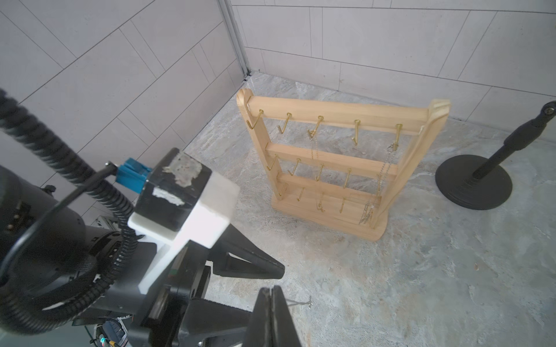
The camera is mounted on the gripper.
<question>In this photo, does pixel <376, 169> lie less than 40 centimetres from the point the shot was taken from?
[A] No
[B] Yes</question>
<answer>B</answer>
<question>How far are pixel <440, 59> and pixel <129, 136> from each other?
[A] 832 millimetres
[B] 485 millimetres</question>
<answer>A</answer>
